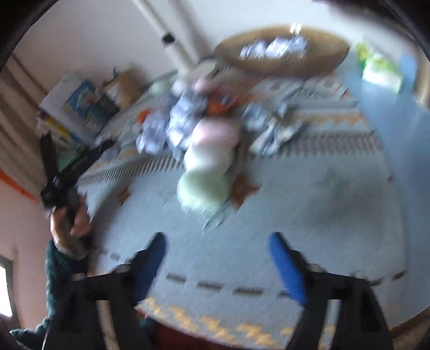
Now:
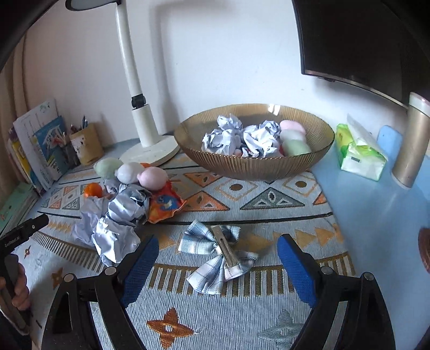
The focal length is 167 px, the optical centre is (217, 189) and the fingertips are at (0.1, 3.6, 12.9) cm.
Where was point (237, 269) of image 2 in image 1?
[287, 134]
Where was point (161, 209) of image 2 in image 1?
[217, 106]
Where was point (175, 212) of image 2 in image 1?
[229, 107]
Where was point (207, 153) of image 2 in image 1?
[247, 60]
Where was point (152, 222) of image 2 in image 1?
[212, 116]
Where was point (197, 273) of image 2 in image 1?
[257, 142]
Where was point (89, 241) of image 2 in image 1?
[156, 146]
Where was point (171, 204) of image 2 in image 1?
[225, 101]
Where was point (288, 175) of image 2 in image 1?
[317, 75]
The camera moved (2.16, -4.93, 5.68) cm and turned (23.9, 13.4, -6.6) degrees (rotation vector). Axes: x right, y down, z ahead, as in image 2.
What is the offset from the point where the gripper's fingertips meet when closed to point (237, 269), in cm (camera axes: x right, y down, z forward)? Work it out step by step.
Match in image 1: (287, 134)
Lens distortion: too large to triangulate
Depth ≈ 13.7 cm
Right of the camera ≈ 1.8 cm
Down from the camera ≈ 7.1 cm
From the fingertips = (right, down, depth) − fingertips = (1.8, 7.1, 13.7) − (0.1, 3.6, 12.9) = (1.7, 3.5, 0.8) cm
Would the fingertips close on that exact spot? no
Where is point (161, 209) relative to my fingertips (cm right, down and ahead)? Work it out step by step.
Match in image 1: (217, 106)
Lens distortion: too large to triangulate
Depth ≈ 19.5 cm
Right of the camera ≈ -6.9 cm
Down from the camera ≈ 2.5 cm
From the fingertips = (right, down, depth) − fingertips = (-6.9, 2.5, 19.5) − (0.1, 3.6, 12.9) = (-7.0, -1.1, 6.6) cm
Would the fingertips close on that exact spot? no
